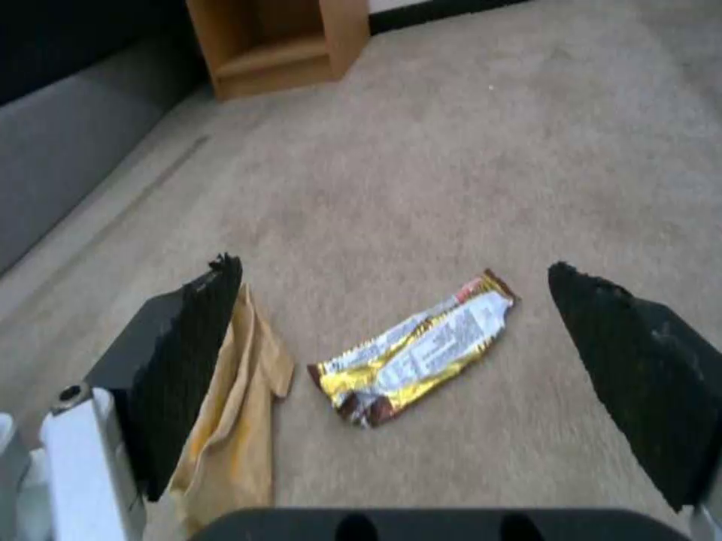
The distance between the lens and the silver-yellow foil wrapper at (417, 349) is 34.9 centimetres.
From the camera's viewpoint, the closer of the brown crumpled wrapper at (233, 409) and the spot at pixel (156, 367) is the spot at pixel (156, 367).
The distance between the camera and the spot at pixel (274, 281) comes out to 48.7 centimetres.
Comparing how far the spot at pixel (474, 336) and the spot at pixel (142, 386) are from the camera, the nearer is the spot at pixel (142, 386).
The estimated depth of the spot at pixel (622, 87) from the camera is 60.3 centimetres.
